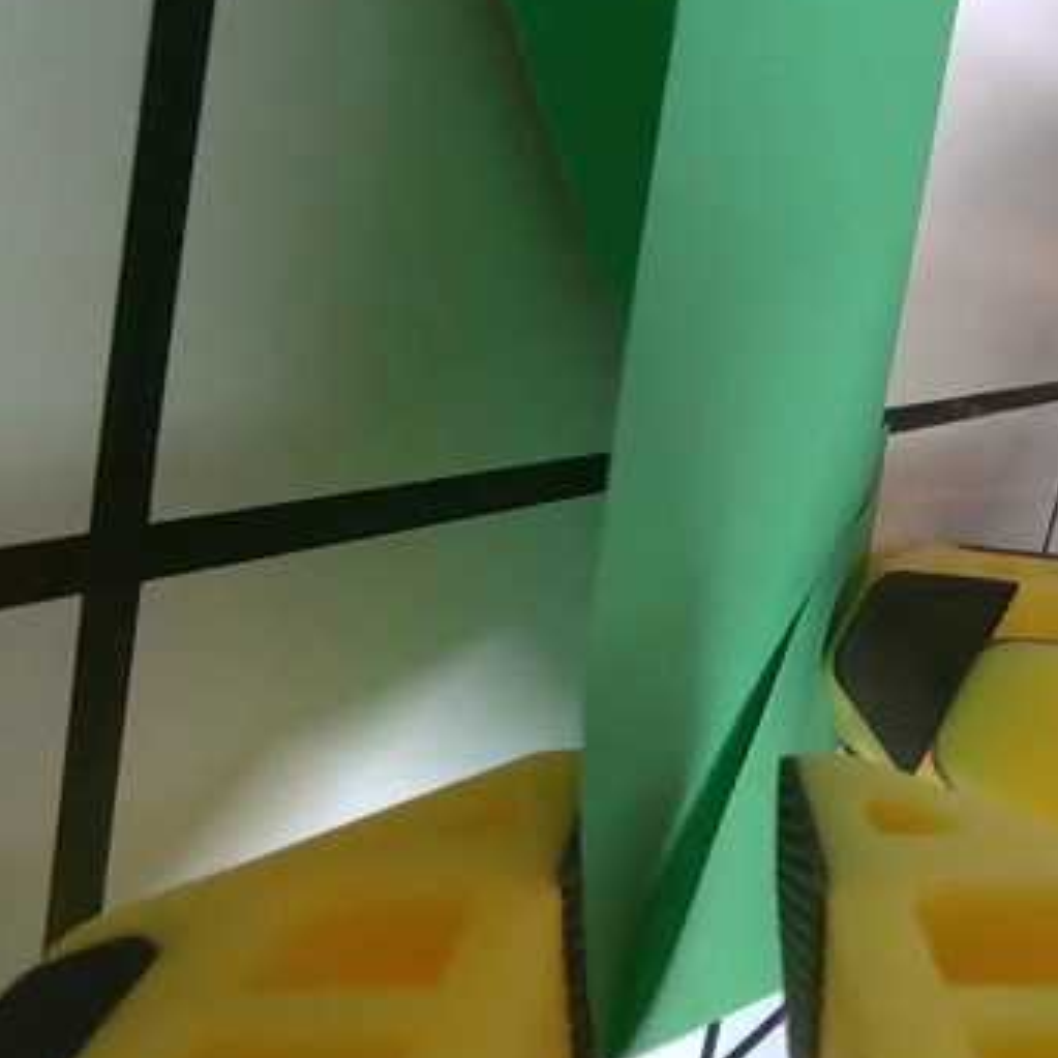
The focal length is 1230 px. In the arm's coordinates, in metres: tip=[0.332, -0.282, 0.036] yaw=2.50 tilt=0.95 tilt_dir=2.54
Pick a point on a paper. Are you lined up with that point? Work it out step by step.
Paper: pixel (780, 76)
Spot straight below the gripper: (688, 802)
Error right in the image: about 0.010 m
Error up in the image: about 0.054 m
Image right, in the arm's axes = (cos(yaw), sin(yaw)) = (cos(2.50), sin(2.50)) = (-0.801, 0.598)
Image up, in the arm's axes = (-sin(yaw), cos(yaw)) = (-0.598, -0.801)
Move = error right * image right + error up * image up = 0.010 * (-0.801, 0.598) + 0.054 * (-0.598, -0.801) = (-0.040, -0.037) m
New position = tip + move = (0.332, -0.282) + (-0.040, -0.037) = (0.292, -0.319) m
Distance to move = sqrt((-0.040)^2 + (-0.037)^2) = 0.054 m
Lined up (within 0.02 m)? 0.054 >= 0.02, so no
